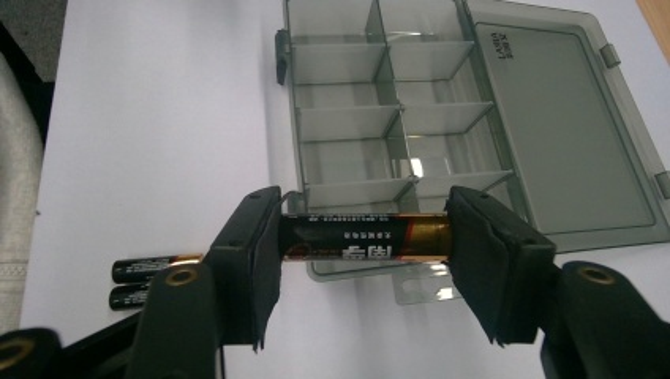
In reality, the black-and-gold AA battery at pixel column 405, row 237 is 0.4 inches wide.
